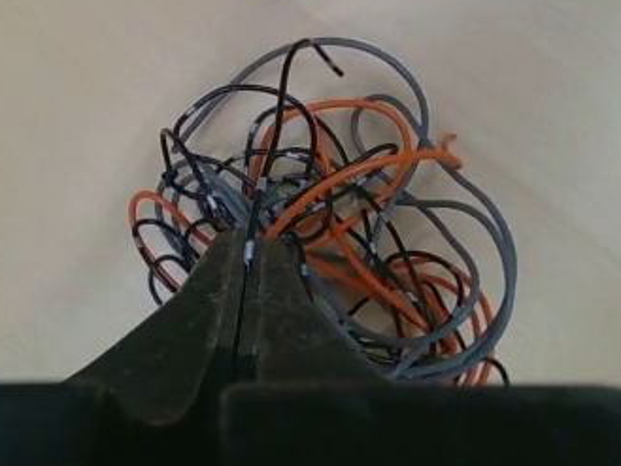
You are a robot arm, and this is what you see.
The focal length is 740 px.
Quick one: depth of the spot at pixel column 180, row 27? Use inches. 7.8 in.
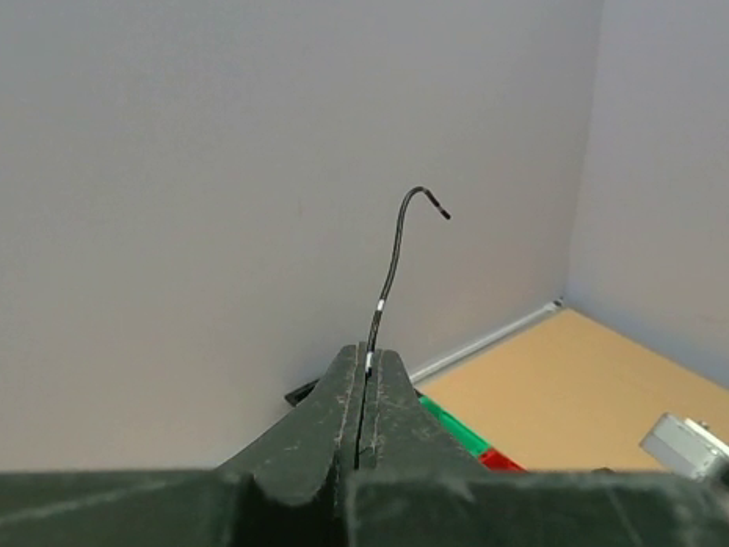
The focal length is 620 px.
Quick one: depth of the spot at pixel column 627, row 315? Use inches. 40.6 in.
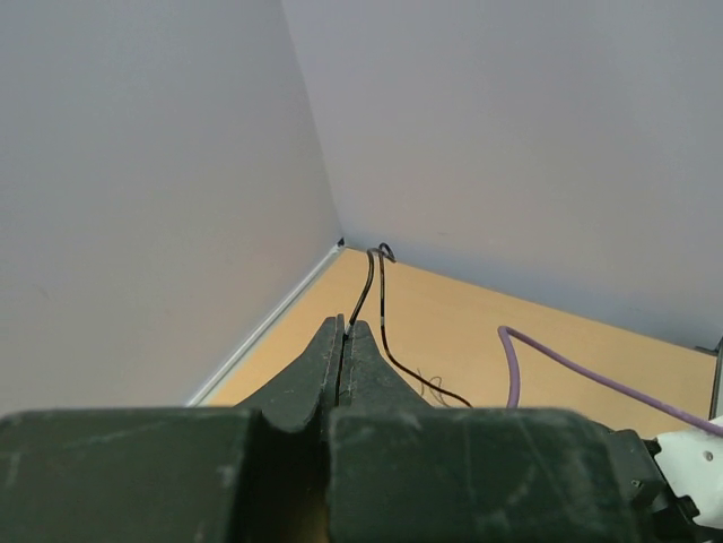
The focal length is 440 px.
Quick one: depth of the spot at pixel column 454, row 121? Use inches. 27.5 in.
